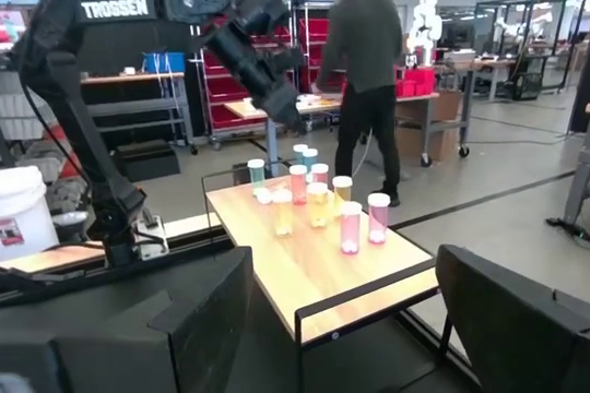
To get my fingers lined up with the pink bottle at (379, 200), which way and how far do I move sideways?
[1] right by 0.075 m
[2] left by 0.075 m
1
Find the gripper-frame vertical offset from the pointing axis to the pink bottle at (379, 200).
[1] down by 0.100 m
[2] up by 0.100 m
1
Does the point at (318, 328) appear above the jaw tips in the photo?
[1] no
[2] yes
1
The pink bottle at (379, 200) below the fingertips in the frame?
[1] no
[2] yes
1
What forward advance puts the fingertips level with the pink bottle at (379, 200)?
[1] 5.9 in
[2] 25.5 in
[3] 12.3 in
3
